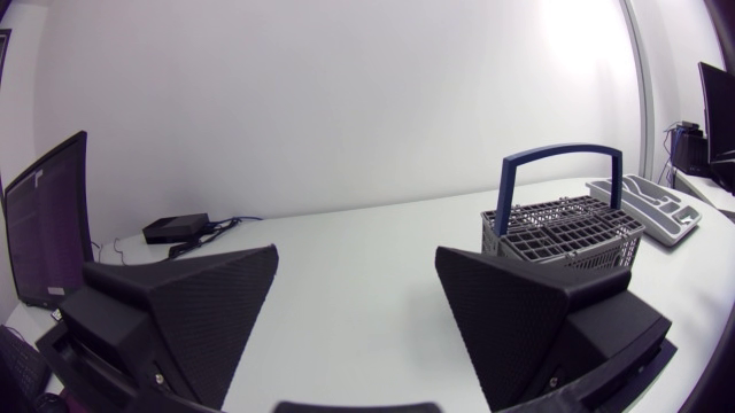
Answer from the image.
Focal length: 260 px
**Question:** depth of the surface at (395, 32)
A: 66.6 cm B: 143.0 cm
**Answer:** A

**Question:** What's the z-distance of the small black box @ (176, 227) from the camera?
A: 65.3 cm B: 45.5 cm
**Answer:** A

**Question:** distance the small black box @ (176, 227) and the surface at (339, 313)
A: 36.4 cm B: 61.2 cm
**Answer:** B

**Question:** Work out how far the cutlery basket @ (563, 231) is from the camera's viewpoint.
A: 10.7 cm B: 15.8 cm C: 34.2 cm D: 23.2 cm
**Answer:** D

**Question:** Please report how much more distance separates the camera from the surface at (366, 53) than from the surface at (464, 383).
A: 333.0 cm B: 175.5 cm C: 92.5 cm D: 48.7 cm
**Answer:** D

**Question:** Can you see whether the surface at (339, 313) or the surface at (420, 336) is farther from the camera?
A: the surface at (339, 313) B: the surface at (420, 336)
**Answer:** A

**Question:** How much greater is the camera distance to the surface at (443, 178) than to the surface at (332, 275)?
A: 16.6 cm B: 8.3 cm C: 65.7 cm D: 33.0 cm
**Answer:** D

